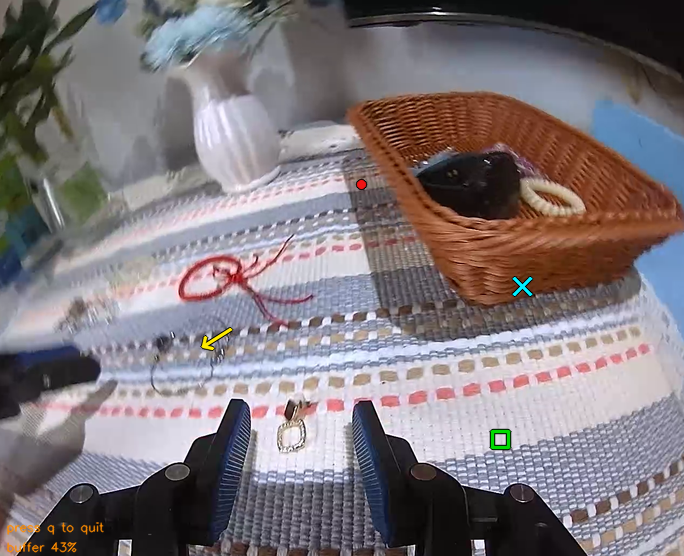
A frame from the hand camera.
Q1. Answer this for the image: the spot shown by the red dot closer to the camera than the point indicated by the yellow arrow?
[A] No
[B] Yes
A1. A

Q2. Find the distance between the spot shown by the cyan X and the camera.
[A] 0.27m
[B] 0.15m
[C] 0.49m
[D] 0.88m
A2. B

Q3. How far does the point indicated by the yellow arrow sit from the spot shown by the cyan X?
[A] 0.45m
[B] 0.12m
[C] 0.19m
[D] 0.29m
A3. C

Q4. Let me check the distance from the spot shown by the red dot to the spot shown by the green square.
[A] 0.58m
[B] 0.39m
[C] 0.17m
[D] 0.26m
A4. D

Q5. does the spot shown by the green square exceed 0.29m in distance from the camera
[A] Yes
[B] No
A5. B

